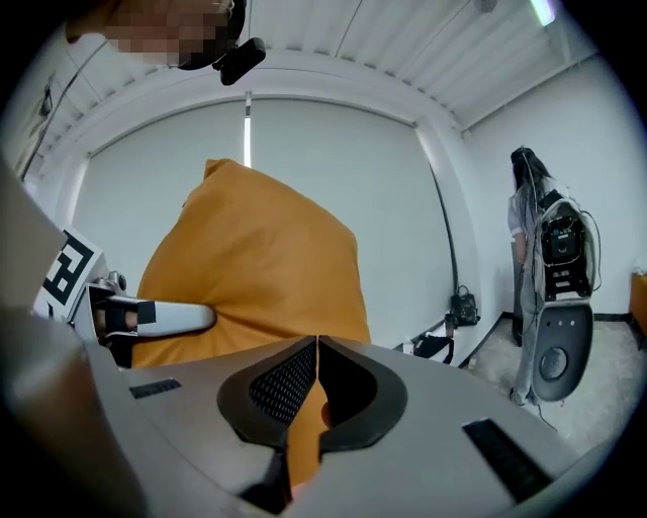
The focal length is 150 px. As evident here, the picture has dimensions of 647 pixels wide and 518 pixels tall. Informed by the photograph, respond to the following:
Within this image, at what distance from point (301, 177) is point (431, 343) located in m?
1.46

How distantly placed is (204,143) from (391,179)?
137.8 centimetres

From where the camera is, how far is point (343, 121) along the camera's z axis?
3.259 ft

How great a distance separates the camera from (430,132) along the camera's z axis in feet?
3.94

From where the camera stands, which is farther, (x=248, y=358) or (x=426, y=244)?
(x=426, y=244)

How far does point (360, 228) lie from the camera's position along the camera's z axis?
0.94 metres

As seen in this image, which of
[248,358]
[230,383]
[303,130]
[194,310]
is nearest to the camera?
[230,383]

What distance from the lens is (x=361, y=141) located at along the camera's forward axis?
1028 millimetres

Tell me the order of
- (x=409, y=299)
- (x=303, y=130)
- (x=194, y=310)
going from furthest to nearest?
1. (x=409, y=299)
2. (x=303, y=130)
3. (x=194, y=310)

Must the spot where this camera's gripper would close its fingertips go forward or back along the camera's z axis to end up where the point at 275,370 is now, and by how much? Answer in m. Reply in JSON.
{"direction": "back", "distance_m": 0.044}

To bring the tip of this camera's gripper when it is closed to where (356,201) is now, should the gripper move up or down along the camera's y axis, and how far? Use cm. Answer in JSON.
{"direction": "up", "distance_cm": 42.4}

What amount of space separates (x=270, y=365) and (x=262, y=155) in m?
1.04

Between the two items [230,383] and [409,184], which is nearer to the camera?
[230,383]

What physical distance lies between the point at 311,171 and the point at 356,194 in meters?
0.32

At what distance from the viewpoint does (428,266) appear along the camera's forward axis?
1147mm

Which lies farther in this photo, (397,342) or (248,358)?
(397,342)

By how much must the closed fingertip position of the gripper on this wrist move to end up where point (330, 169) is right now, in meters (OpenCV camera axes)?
(0.056, -0.632, 0.802)

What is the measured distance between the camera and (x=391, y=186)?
1.08 meters

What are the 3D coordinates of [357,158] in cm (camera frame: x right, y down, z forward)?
(25.6, -73.8, 99.1)

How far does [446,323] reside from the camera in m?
1.01

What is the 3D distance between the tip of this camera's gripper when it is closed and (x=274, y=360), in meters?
0.04

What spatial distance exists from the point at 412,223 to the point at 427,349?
38.60 inches

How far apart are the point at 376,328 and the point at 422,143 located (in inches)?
78.48

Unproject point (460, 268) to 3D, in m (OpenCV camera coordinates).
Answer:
(1.409, 0.102, 1.247)

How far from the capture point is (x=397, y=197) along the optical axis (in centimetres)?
108.7

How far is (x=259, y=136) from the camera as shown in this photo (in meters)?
0.78

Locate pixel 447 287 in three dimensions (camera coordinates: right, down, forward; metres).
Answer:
(1.227, 0.287, 1.245)
